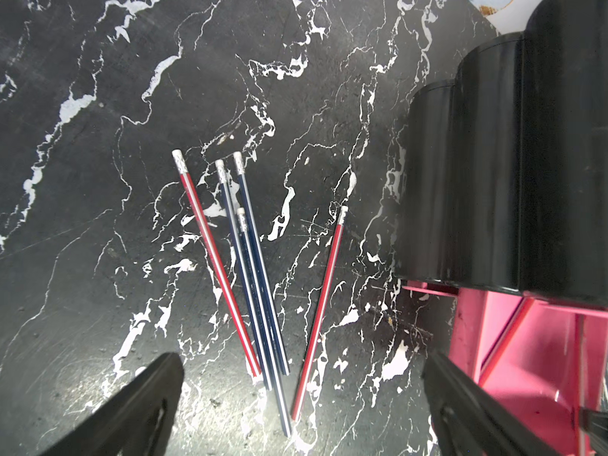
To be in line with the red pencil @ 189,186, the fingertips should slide 9.3 cm left.
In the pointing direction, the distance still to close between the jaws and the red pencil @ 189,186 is 13.5 cm.
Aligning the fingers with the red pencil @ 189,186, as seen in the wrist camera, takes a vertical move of 2.0 cm up.
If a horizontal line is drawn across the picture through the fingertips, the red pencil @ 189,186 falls above it.
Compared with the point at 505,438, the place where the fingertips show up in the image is higher.
